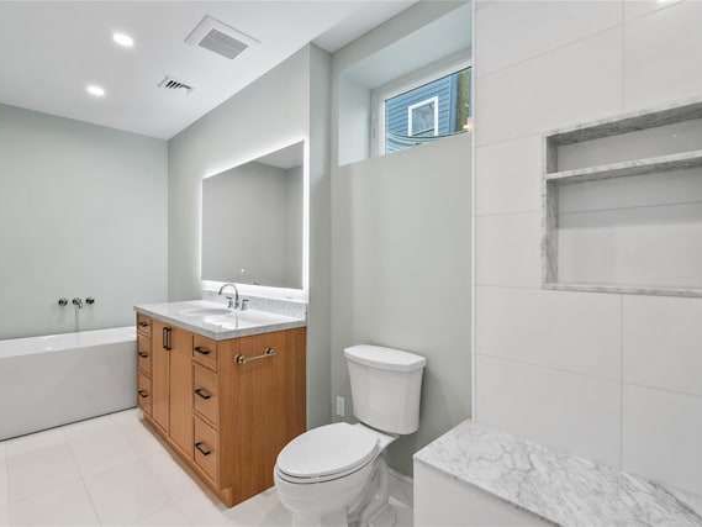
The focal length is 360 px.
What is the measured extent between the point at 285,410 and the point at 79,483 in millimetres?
1214

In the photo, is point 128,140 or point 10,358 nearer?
point 10,358

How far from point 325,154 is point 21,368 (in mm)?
2625

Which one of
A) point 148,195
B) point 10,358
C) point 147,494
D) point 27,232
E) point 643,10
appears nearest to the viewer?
point 643,10

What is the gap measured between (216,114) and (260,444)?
2.63m

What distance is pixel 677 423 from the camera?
1.04m

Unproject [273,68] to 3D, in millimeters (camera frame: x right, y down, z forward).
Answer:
(-531, -1338, 2476)

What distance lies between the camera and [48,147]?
3258 mm

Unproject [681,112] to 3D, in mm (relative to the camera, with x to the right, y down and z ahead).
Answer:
(989, -450, 1046)

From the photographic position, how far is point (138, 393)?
9.79 ft

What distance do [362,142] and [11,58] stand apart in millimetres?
2320

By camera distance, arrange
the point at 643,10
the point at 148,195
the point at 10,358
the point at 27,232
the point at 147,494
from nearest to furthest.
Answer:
the point at 643,10 < the point at 147,494 < the point at 10,358 < the point at 27,232 < the point at 148,195

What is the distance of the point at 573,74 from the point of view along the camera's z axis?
4.07ft

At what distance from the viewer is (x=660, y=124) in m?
1.11

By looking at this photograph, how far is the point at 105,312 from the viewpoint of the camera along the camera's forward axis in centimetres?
355

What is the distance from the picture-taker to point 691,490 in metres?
1.02

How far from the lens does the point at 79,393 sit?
2.82 metres

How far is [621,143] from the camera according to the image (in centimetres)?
119

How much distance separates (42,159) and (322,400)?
3251 millimetres

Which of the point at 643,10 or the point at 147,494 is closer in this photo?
the point at 643,10

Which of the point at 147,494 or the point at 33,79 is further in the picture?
the point at 33,79

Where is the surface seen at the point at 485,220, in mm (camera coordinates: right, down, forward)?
(554, -178, 1460)

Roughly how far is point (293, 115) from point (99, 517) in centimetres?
242
